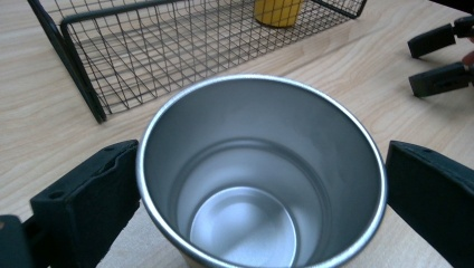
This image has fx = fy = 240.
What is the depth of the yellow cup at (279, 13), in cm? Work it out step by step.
Real span ~ 5.5 cm
Endpoints: (254, 13), (297, 13)
Apparent span = 297 - 254 = 43 px
Distance = focal length * real span / apparent span = 240 * 5.5 / 43 = 30.7 cm
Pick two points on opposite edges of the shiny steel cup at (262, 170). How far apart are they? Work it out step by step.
Real span ~ 6.9 cm
Endpoints: (136, 170), (384, 170)
Apparent span = 384 - 136 = 248 px
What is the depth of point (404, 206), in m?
0.075
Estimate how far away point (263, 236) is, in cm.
13.5
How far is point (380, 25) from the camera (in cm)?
34.6
